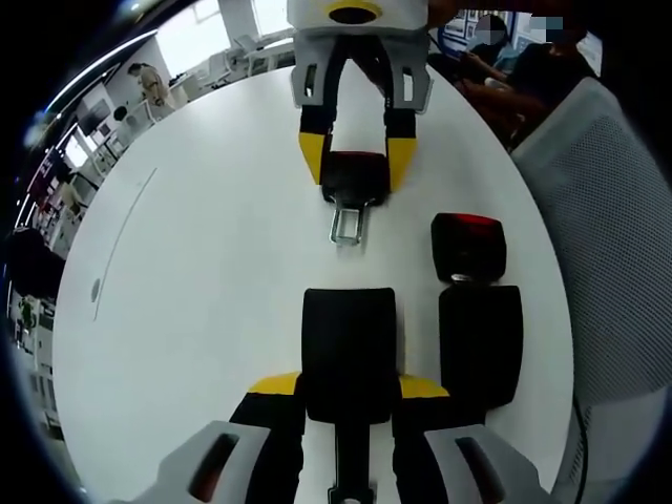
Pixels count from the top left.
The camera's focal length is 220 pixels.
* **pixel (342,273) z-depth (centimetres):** 15.9
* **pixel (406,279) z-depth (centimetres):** 15.4
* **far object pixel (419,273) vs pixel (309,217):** pixel (309,217)
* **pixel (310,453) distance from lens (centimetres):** 11.0
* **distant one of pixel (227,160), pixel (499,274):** pixel (227,160)
